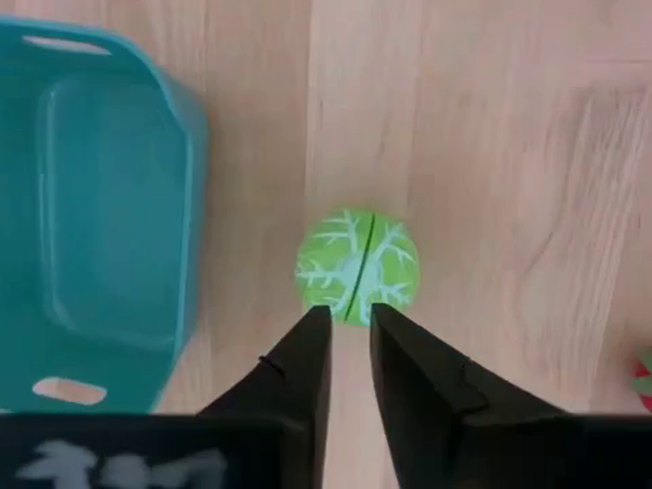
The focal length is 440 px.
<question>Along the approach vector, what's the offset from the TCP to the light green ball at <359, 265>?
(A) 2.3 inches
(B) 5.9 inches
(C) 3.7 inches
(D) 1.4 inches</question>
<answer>A</answer>
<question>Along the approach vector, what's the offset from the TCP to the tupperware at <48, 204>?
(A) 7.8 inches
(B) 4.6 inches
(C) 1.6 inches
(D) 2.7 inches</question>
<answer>B</answer>
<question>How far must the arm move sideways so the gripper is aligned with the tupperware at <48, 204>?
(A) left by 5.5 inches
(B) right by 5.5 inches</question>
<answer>A</answer>
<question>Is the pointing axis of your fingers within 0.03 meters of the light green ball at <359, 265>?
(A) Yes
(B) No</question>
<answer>A</answer>
